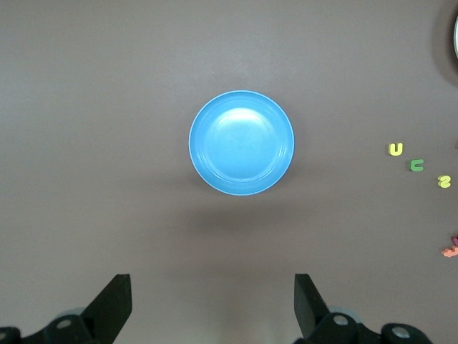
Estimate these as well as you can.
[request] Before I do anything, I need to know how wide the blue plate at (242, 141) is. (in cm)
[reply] 19.9 cm
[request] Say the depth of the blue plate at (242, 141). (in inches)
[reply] 21.2 in
